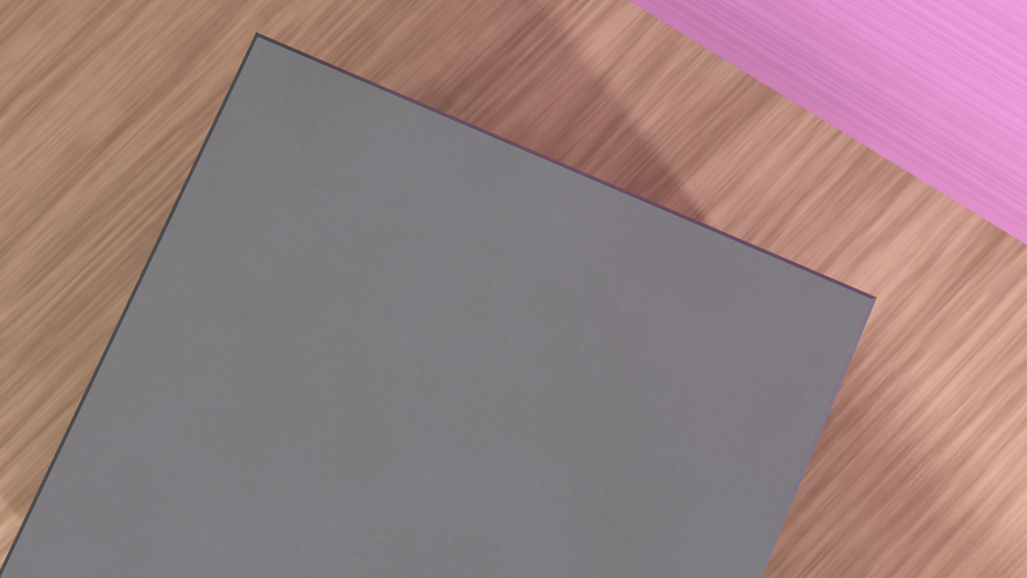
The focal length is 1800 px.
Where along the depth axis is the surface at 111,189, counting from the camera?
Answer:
Judging by eye, the surface at 111,189 is 14.9 inches from the camera.
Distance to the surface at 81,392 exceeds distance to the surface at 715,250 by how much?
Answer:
The depth offset of the surface at 81,392 relative to the surface at 715,250 is 2.8 inches.
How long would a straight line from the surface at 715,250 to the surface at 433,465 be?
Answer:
The surface at 433,465 lies at a distance from the surface at 715,250 of about 2.3 inches.
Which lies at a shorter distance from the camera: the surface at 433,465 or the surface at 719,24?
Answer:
Depth-wise, of the surface at 433,465 and the surface at 719,24, the nearer is the surface at 433,465.
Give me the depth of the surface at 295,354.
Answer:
The surface at 295,354 has a depth from the camera of 11.7 inches.
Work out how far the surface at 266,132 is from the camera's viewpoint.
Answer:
Seen from the camera, the surface at 266,132 lies at a depth of 11.9 inches.
